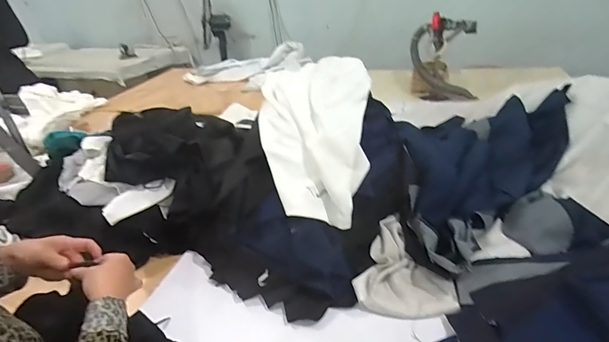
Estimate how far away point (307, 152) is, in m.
0.735
